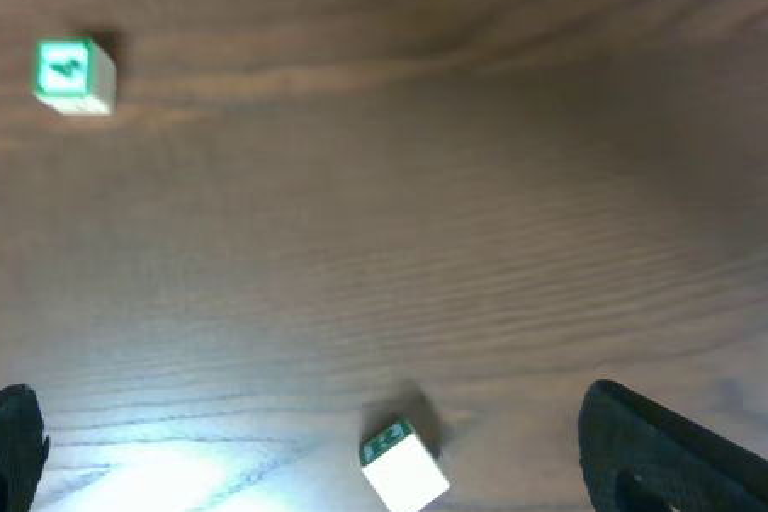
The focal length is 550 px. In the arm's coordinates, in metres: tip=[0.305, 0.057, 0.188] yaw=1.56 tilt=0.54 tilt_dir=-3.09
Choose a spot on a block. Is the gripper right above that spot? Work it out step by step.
Block: at (406, 480)
Where the gripper would land: (316, 330)
Offset right in the image ≈ 0.043 m
Offset up in the image ≈ -0.067 m
Image right, in the arm's axes = (cos(yaw), sin(yaw)) = (cos(1.56), sin(1.56)) = (0.011, 1.000)
Image up, in the arm's axes = (-sin(yaw), cos(yaw)) = (-1.000, 0.011)
Move = offset right * image right + offset up * image up = 0.043 * (0.011, 1.000) + (-0.067) * (-1.000, 0.011) = (0.067, 0.042) m
Goal = tip + move = (0.305, 0.057) + (0.067, 0.042) = (0.372, 0.099) m
Length of the move = sqrt(0.067^2 + 0.042^2) = 0.079 m
Lined up (within 0.02 m)? 0.079 >= 0.02, so no
